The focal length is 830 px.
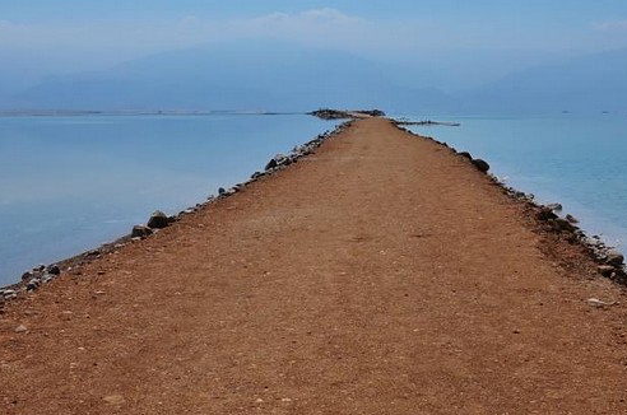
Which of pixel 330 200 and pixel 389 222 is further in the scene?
pixel 330 200

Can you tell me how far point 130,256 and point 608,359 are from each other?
23.4 ft

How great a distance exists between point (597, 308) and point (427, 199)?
8780mm

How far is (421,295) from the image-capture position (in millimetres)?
9540

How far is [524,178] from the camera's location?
110 feet

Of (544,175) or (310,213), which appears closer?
(310,213)

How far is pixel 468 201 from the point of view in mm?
17720

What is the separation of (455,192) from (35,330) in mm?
12585

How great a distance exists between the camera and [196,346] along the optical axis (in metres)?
7.73

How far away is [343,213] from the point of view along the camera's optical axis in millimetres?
15800

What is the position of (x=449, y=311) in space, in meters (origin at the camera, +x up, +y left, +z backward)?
(-1.13, -1.48, -8.93)

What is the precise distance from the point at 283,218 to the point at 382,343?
7765 millimetres

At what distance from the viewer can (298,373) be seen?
699 centimetres

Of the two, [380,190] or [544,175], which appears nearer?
[380,190]

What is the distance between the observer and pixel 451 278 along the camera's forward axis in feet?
34.2

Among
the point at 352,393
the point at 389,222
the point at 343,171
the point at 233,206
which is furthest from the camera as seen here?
the point at 343,171

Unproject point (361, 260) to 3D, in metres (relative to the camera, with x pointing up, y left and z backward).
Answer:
(-0.73, -0.66, -11.38)

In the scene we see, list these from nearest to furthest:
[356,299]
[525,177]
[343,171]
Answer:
[356,299]
[343,171]
[525,177]

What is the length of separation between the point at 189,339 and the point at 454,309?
2926 mm

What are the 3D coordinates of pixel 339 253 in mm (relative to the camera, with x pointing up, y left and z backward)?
(-669, -376, -11830)

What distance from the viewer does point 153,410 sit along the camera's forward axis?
6272 millimetres

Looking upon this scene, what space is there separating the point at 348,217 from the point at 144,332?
754cm

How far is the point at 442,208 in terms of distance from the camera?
54.7 ft
